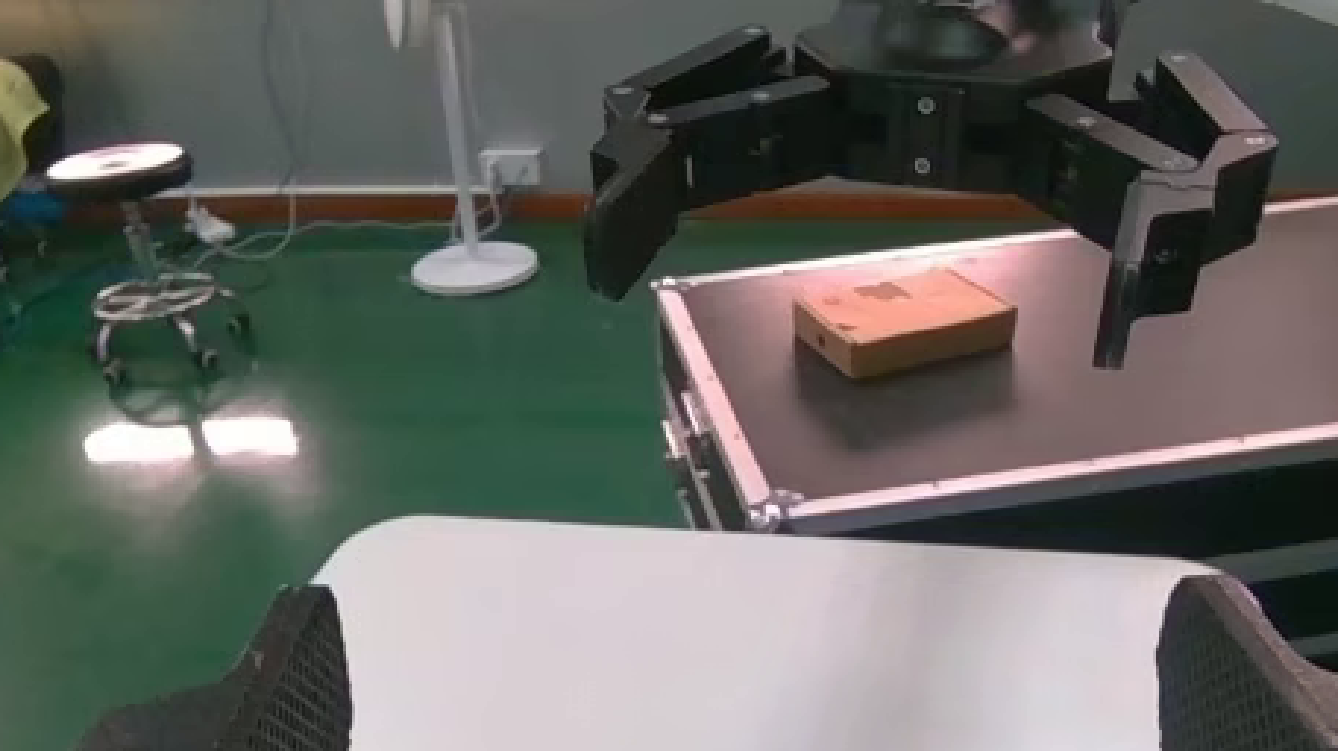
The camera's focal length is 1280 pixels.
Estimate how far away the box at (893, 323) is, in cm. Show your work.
True span ≈ 27.1 cm
Edges: (804, 344), (999, 299)
Span in the image = sqrt((999 - 804)^2 + (344 - 299)^2) = 200 px
Distance from the camera = focal length * true span / span in the image = 1280 * 27.1 / 200 = 173.4 cm
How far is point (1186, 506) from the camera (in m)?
1.439
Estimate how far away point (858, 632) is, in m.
0.724
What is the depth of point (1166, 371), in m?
1.587
